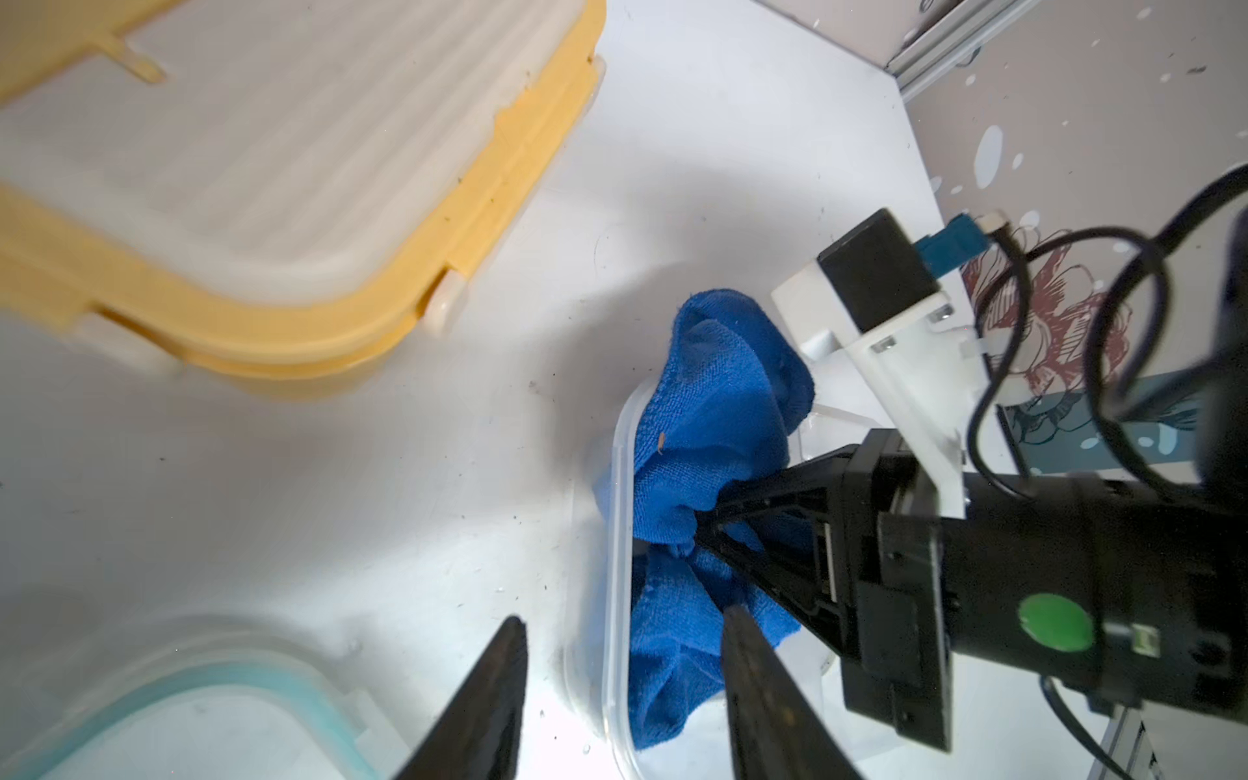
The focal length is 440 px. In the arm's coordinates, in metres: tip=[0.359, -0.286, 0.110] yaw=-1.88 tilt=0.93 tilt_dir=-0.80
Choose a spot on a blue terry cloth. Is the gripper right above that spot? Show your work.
Blue terry cloth: pixel (734, 396)
Spot straight below the gripper: (490, 587)
Gap right in the picture ≈ 0.066 m
Gap up in the picture ≈ 0.065 m
Picture right, in the arm's axes = (cos(yaw), sin(yaw)) = (cos(-1.88), sin(-1.88)) = (-0.304, -0.953)
Picture up, in the arm's axes = (-sin(yaw), cos(yaw)) = (0.953, -0.304)
Move = gap right × picture right + gap up × picture up = 0.066 × (-0.304, -0.953) + 0.065 × (0.953, -0.304) = (0.042, -0.083) m
Target = tip + move = (0.359, -0.286) + (0.042, -0.083) = (0.401, -0.369) m
Length of the move = √(0.042² + (-0.083)²) = 0.093 m
Lined up (within 0.02 m)? 0.093 ≥ 0.02, so no
